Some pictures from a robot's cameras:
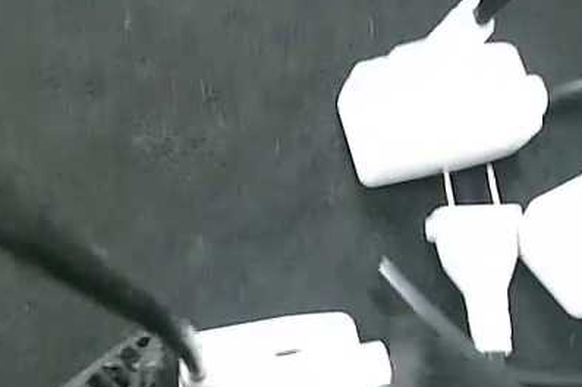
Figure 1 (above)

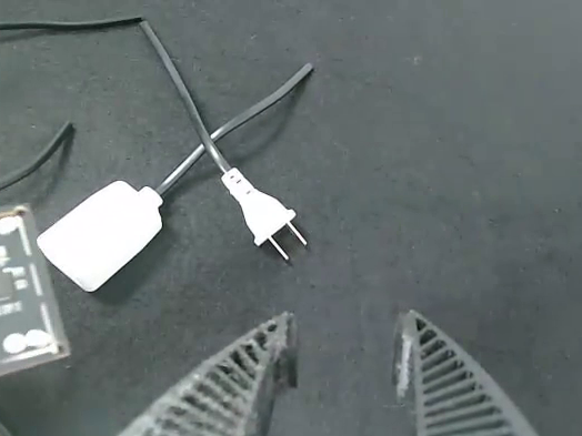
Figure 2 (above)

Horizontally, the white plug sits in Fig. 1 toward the right.
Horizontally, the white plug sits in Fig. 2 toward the left.
